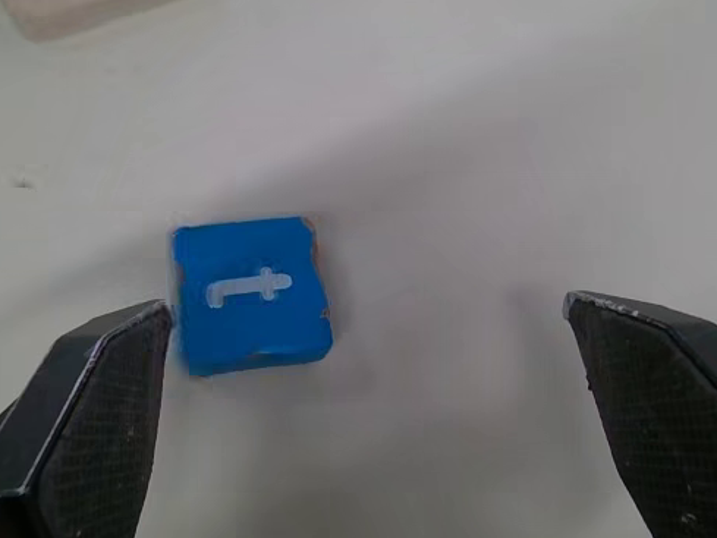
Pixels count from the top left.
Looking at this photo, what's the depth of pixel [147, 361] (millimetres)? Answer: That's 85 mm.
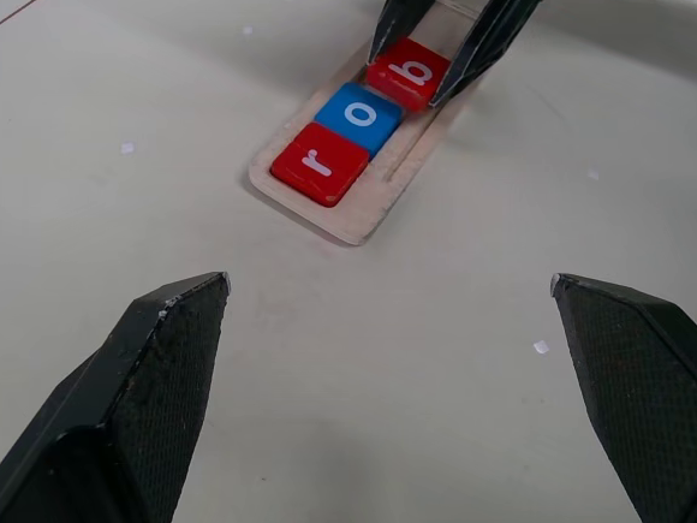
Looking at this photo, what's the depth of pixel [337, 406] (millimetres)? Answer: That's 150 mm.
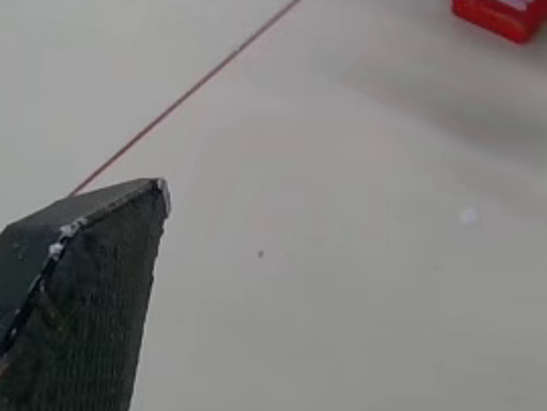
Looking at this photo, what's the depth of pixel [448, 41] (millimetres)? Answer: That's 244 mm.
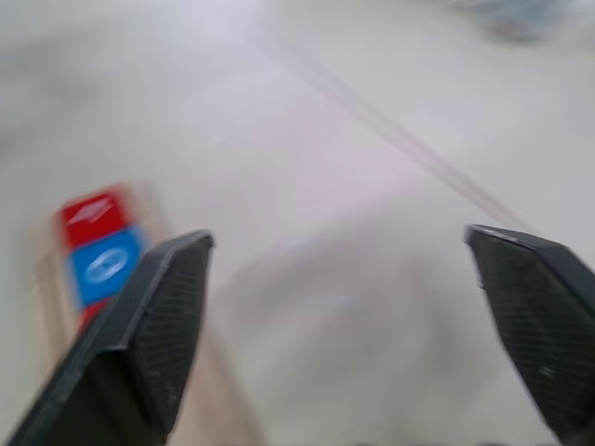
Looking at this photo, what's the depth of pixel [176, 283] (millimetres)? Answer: That's 74 mm.
